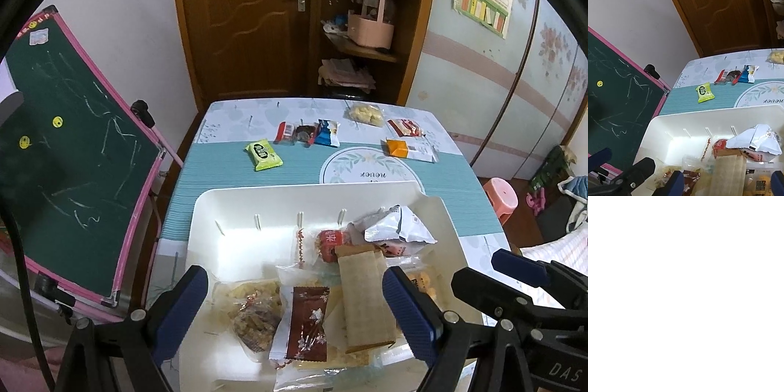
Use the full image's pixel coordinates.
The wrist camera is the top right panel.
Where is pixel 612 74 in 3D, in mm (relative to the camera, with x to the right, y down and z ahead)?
(-366, -129, 687)

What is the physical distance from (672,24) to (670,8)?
0.645 feet

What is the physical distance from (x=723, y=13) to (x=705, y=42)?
0.424 meters

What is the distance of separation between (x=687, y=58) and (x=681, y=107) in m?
1.230

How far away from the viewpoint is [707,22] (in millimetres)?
1497

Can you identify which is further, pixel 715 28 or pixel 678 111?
pixel 715 28

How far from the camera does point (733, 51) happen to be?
5.381 feet

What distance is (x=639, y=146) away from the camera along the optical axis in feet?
2.169

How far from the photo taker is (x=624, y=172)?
0.391ft

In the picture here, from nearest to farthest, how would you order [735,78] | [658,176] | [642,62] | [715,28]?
[658,176]
[735,78]
[642,62]
[715,28]

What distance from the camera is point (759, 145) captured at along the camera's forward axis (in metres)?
0.199

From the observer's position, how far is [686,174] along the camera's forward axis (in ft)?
0.813

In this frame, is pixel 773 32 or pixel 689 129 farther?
pixel 773 32

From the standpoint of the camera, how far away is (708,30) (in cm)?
156.8

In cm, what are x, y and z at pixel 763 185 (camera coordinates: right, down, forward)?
(11.0, 12.7, 17.7)

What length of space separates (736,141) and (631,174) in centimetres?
17.1

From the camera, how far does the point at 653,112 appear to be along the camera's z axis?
765 millimetres
